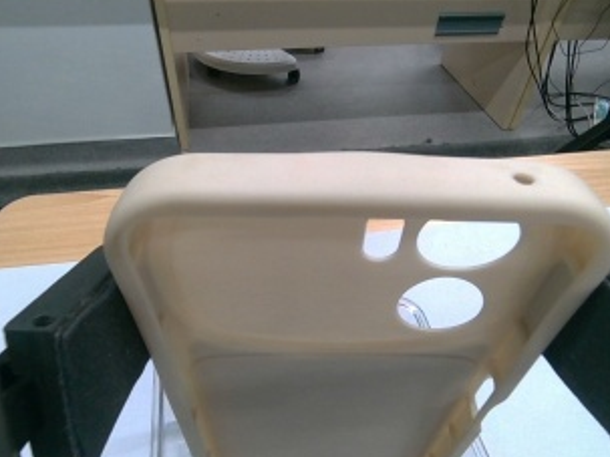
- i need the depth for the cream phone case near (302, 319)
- approximately 8.4 cm
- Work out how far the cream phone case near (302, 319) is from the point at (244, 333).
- approximately 1.2 cm
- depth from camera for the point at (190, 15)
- approximately 117.3 cm
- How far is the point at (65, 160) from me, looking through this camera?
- approximately 135.4 cm
